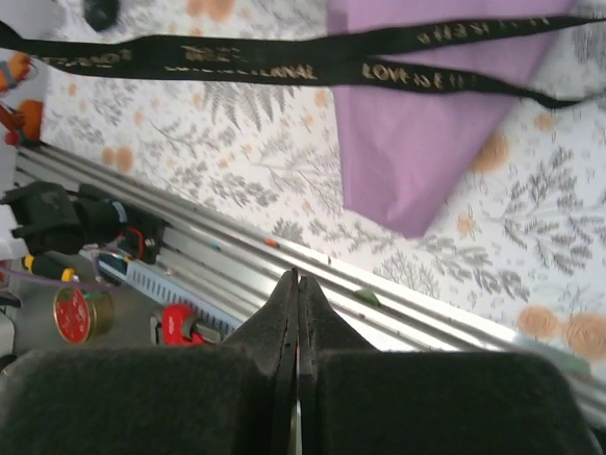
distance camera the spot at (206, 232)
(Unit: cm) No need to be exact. 55 cm
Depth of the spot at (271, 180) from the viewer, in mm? 486 mm
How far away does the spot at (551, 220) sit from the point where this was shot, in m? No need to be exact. 0.35 m
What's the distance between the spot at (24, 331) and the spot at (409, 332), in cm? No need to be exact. 76 cm
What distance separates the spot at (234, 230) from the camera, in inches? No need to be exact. 21 in
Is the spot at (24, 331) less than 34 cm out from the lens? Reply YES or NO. NO
